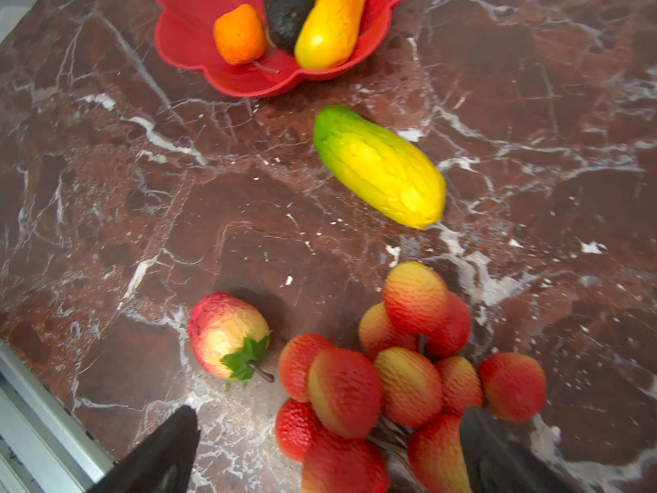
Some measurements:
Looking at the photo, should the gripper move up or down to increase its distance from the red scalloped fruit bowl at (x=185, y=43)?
Down

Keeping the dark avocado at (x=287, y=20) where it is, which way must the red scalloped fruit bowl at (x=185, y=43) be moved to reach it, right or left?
Right

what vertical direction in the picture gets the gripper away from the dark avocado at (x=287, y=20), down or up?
Down

